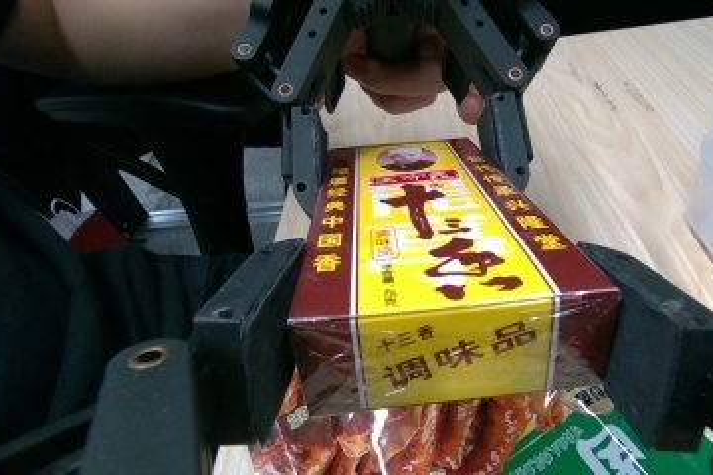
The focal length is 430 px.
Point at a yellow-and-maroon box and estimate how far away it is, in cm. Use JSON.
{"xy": [456, 305], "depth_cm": 7.2}
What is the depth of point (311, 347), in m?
0.072
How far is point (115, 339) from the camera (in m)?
0.262
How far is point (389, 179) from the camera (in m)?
0.132
